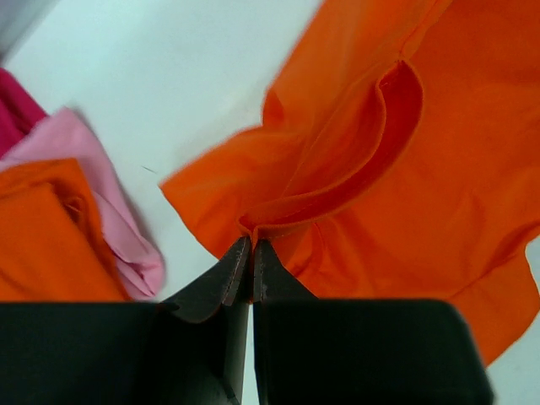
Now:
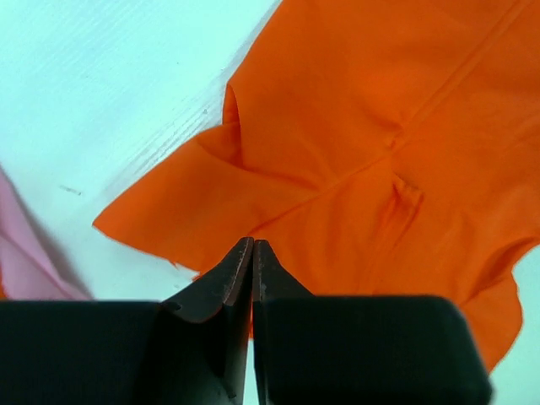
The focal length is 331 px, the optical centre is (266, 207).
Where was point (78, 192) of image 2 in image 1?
[154, 172]
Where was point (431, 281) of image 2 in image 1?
[443, 257]
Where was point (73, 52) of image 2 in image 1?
[155, 71]
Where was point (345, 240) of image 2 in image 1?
[357, 214]
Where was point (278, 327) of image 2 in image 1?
on the gripper
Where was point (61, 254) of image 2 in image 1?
[140, 218]
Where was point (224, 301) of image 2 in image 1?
on the gripper
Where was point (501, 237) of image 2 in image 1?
[513, 219]
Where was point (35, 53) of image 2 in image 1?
[131, 73]
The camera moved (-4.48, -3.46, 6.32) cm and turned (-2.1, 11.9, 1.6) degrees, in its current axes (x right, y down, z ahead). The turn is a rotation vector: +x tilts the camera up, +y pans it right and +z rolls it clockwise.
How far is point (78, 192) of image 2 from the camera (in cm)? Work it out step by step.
Same point in image 1: (154, 172)
Lens distortion: small
Corrected for the turn = (154, 172) rotated by (2.1, -11.9, -1.6) degrees = (68, 160)
Disparity in y = 160 − 192 = -32 px
Pixels from centre = 160 − 207 = -47 px
Depth = (focal length × move down − pixels from centre × move ahead) ÷ disparity = (331 × (-3.46) − (-47) × 6.32) ÷ (-32) = (-1145.26 − (-297.04)) ÷ (-32) = -848.22 ÷ (-32) = 26.5 cm
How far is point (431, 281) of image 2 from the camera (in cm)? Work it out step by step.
Same point in image 1: (443, 257)
Lens distortion: small
Corrected for the turn = (443, 257) rotated by (2.1, -11.9, -1.6) degrees = (363, 237)
Disparity in x = 363 − 431 = -68 px
Pixels from centre = 363 − 266 = 97 px
Depth = (focal length × move right − pixels from centre × move ahead) ÷ disparity = (331 × (-4.48) − 97 × 6.32) ÷ (-68) = (-1482.88 − 613.04) ÷ (-68) = -2095.92 ÷ (-68) = 30.8 cm
